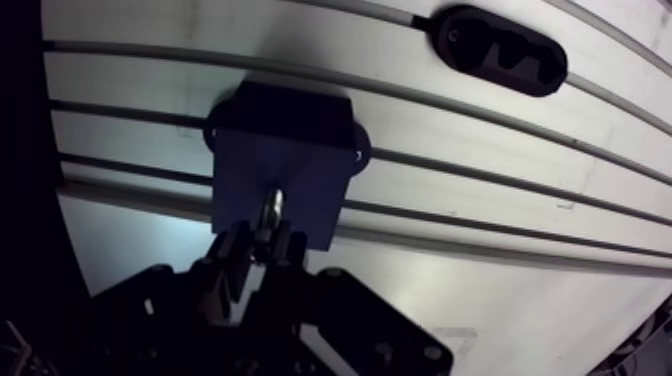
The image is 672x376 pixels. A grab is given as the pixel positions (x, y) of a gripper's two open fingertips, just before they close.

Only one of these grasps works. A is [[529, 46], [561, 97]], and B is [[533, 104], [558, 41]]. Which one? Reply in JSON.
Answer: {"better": "B", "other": "finger_hits_object"}

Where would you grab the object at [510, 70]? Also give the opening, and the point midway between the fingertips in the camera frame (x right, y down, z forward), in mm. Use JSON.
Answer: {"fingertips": [[500, 97], [535, 32]], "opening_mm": 51, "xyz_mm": [120, -86, 215]}

